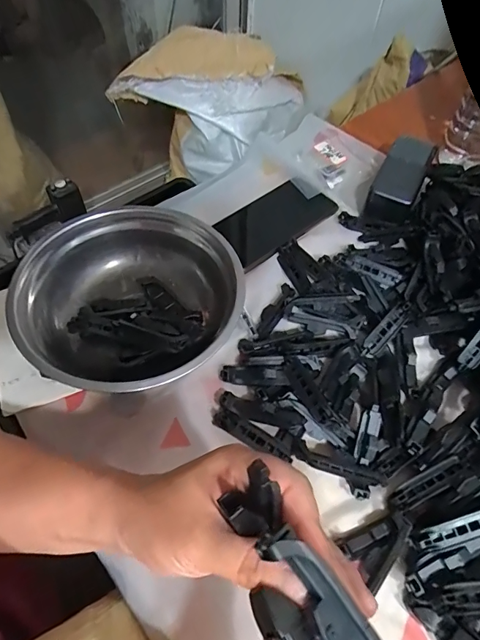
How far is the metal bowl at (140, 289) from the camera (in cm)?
40.3
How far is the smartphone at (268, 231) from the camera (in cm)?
50.9
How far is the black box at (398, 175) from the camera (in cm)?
52.6
